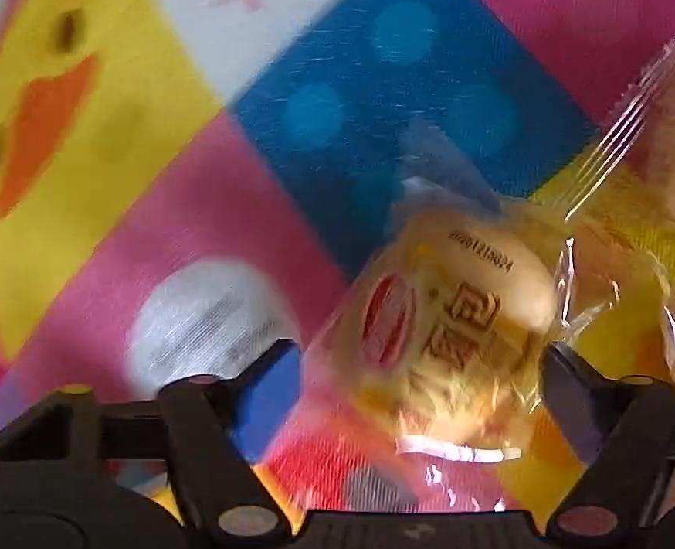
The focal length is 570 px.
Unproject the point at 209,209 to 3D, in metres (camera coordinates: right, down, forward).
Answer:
(-0.050, -0.024, 0.219)

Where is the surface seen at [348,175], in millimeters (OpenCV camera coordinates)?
(4, -34, 195)

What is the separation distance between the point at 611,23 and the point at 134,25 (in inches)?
8.01

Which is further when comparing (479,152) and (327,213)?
(327,213)

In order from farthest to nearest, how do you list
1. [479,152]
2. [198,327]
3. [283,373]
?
1. [198,327]
2. [479,152]
3. [283,373]

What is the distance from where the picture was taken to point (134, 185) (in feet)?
0.772

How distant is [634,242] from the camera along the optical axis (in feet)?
0.516

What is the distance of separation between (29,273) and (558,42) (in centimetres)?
26.5

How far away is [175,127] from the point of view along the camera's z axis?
0.740ft

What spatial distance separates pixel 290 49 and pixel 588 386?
161mm

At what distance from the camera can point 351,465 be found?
202mm

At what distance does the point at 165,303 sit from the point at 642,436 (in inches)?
7.69

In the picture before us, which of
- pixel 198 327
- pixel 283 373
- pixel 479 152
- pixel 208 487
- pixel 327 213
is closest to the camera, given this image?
pixel 208 487

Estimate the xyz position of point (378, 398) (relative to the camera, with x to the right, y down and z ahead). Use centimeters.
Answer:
(1.1, 3.5, 16.0)

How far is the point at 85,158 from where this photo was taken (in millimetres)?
249

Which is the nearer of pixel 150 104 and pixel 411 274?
pixel 411 274

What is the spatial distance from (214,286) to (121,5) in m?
0.145

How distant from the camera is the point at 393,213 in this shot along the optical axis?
0.182 metres

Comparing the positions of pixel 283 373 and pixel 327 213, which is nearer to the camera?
pixel 283 373

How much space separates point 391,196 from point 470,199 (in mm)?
33

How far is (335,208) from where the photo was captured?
19.7 centimetres

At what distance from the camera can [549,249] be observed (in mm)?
160

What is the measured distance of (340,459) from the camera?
20.4 centimetres
